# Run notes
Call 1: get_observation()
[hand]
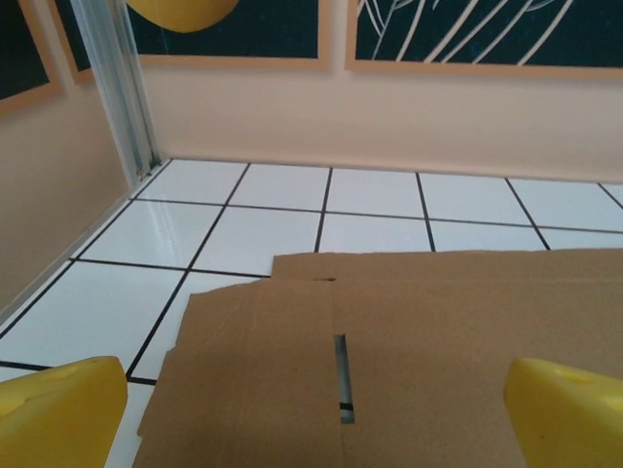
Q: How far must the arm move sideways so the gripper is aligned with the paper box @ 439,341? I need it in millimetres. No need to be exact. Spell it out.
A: right eighty-three millimetres
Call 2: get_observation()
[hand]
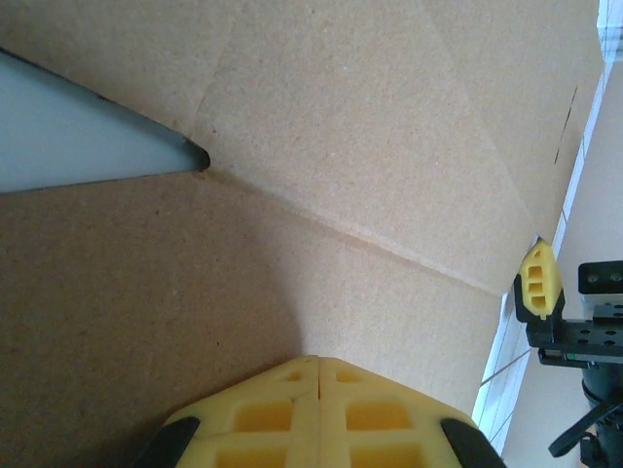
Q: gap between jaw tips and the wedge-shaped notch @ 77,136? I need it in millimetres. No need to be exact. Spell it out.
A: seventy-one millimetres
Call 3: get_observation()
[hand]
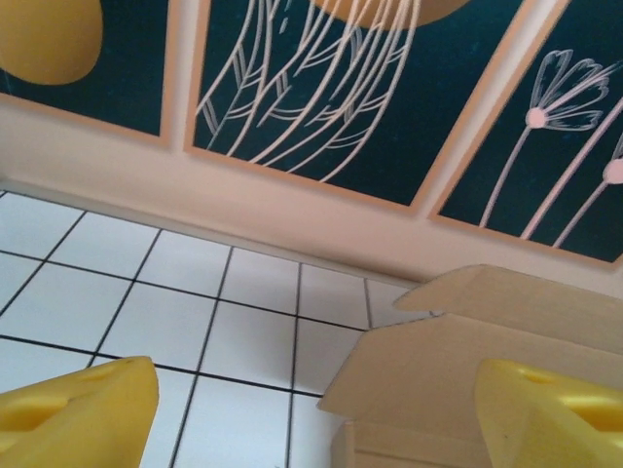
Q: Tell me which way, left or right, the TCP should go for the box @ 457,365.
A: right
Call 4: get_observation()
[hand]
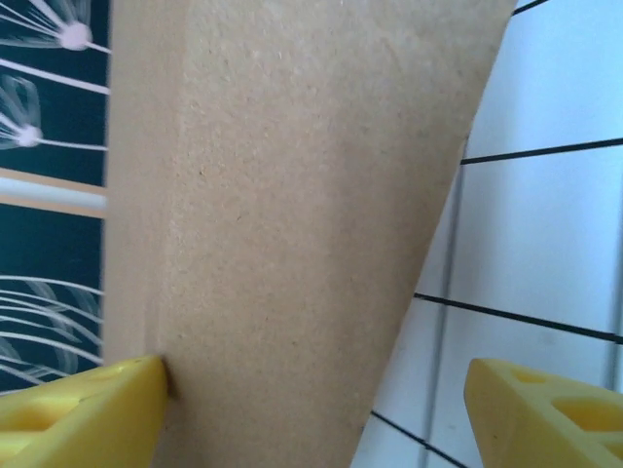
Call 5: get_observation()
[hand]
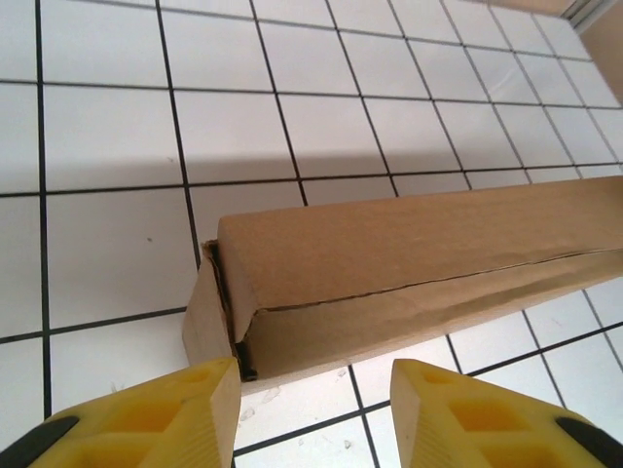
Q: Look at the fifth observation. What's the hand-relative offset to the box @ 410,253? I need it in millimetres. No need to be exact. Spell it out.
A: right thirty-six millimetres, up two millimetres, forward fifty-seven millimetres
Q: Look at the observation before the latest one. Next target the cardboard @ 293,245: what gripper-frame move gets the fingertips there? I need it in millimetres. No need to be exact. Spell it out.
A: left five millimetres, up thirty-five millimetres, forward two millimetres
